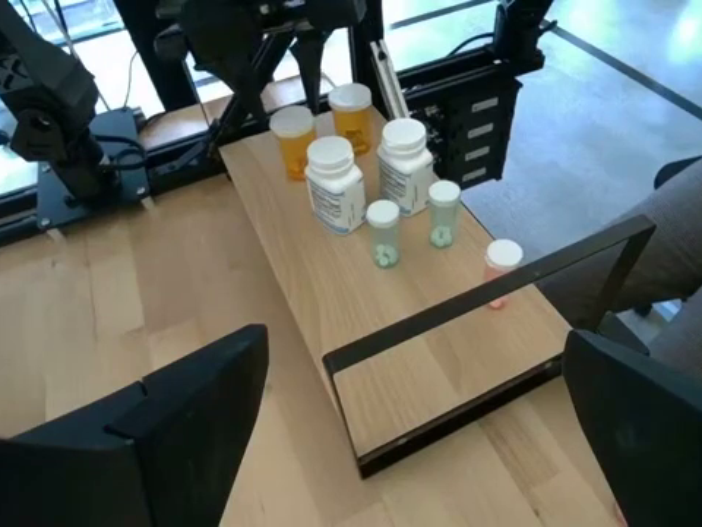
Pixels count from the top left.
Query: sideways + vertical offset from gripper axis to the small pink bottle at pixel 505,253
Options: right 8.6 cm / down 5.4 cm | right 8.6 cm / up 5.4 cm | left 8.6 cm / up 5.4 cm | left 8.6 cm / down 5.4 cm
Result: right 8.6 cm / down 5.4 cm
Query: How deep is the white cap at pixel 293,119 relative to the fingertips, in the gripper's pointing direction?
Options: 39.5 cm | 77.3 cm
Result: 39.5 cm
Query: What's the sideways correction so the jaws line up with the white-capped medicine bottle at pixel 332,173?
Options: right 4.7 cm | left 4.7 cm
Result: left 4.7 cm
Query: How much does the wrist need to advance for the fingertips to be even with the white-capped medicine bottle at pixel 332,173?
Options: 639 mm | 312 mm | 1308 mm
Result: 312 mm
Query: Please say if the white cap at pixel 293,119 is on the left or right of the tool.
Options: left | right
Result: left
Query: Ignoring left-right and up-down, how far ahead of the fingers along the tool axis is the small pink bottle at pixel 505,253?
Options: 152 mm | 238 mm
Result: 238 mm
